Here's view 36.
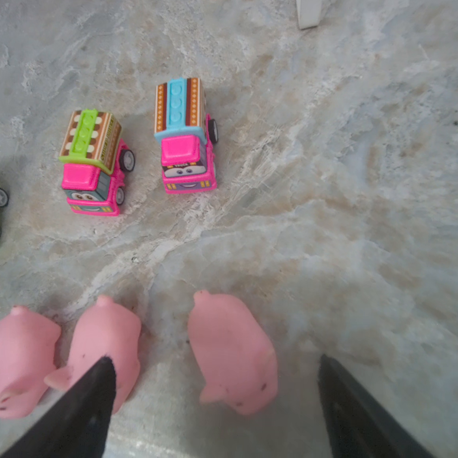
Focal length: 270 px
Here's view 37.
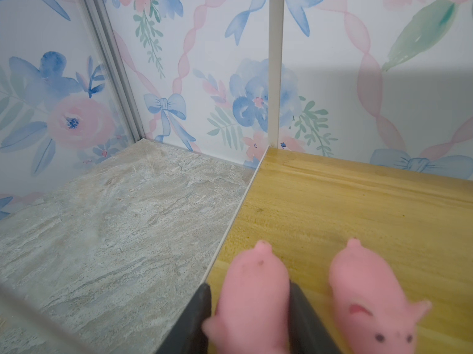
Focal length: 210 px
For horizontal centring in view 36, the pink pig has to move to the right.
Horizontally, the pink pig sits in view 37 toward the right.
